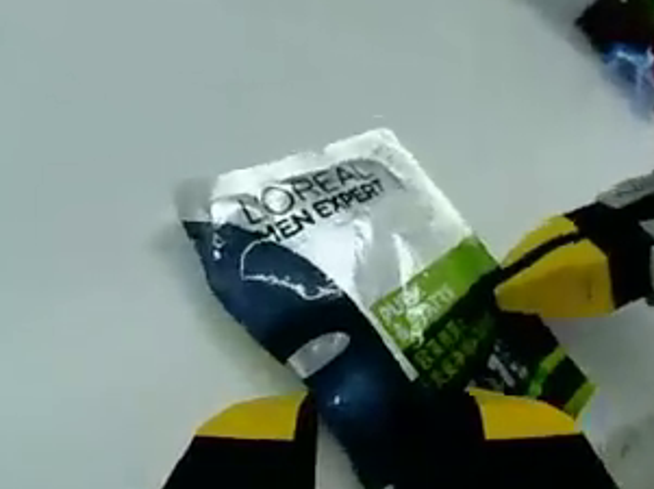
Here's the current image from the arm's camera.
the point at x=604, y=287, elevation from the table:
46 millimetres.
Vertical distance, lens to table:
126 millimetres.
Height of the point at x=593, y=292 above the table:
42 millimetres.
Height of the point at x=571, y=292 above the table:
36 millimetres.
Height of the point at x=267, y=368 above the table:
0 millimetres.
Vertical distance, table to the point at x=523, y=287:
23 millimetres.
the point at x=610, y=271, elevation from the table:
51 millimetres.
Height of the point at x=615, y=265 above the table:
53 millimetres.
